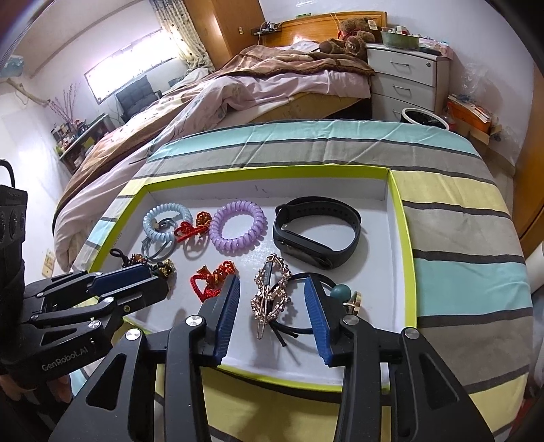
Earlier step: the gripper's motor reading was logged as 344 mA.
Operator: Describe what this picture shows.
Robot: A black gripper is held over a white tray with a green rim that contains hair ties and clips, on a striped cover in a bedroom.
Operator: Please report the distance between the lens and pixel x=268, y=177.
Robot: 18.4cm
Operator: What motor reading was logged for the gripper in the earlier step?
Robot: 344 mA
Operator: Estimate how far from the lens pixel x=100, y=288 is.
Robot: 12.3cm
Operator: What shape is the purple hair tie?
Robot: A round ring
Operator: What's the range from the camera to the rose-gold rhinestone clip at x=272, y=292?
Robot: 13.4cm
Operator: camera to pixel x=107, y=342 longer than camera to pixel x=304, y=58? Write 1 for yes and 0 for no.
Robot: 0
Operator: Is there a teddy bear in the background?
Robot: Yes, a brown teddy bear is sitting near the white drawers.
